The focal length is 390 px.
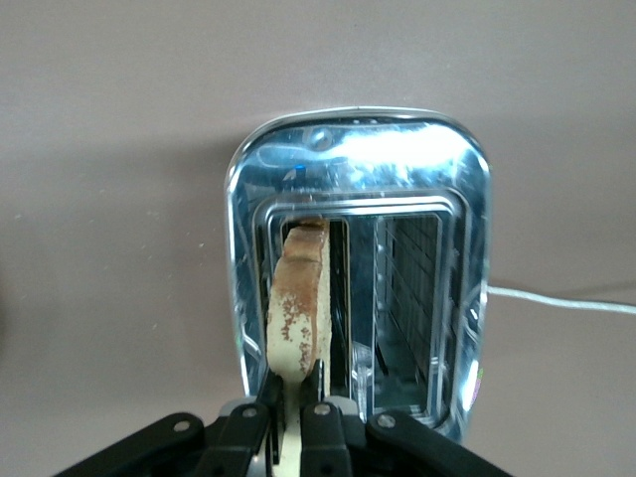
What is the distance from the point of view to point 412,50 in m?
0.351

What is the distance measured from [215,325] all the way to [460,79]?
35.5cm

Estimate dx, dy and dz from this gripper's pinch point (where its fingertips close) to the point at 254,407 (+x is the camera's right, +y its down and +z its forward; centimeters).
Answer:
(-0.9, -0.8, -4.5)

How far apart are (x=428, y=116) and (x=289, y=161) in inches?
2.99

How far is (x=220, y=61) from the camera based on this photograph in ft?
1.137

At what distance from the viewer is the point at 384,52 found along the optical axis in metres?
0.350

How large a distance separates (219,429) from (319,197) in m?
0.122

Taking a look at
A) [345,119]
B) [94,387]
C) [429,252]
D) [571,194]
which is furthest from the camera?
[94,387]

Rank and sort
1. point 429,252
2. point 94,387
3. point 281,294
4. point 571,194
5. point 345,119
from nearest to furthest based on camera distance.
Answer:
1. point 281,294
2. point 345,119
3. point 429,252
4. point 571,194
5. point 94,387

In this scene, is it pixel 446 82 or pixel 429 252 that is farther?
pixel 446 82

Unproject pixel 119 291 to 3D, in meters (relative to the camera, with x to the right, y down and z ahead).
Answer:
(-0.214, 0.055, 0.407)

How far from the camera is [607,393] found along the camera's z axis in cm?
47.5

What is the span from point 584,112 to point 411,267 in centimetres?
24.9

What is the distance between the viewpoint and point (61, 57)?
0.340m

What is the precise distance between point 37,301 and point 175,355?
155mm

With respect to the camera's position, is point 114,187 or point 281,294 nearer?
point 281,294

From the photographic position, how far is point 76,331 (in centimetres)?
41.8

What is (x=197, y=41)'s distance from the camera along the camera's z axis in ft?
1.119

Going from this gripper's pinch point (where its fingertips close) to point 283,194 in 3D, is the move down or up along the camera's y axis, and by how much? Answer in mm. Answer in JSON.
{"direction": "up", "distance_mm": 84}

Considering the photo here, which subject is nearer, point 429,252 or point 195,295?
point 429,252

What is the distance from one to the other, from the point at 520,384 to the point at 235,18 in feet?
1.661

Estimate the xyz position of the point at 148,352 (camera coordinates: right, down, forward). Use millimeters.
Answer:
(-193, 126, 430)

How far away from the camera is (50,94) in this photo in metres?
0.348

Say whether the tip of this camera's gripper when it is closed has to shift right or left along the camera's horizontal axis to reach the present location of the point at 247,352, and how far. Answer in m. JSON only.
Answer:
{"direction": "left", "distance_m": 0.034}

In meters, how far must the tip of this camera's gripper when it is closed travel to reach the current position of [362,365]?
0.085

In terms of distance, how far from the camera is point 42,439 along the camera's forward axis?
0.458 m

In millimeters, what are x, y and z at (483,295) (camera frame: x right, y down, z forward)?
(99, 34, 232)
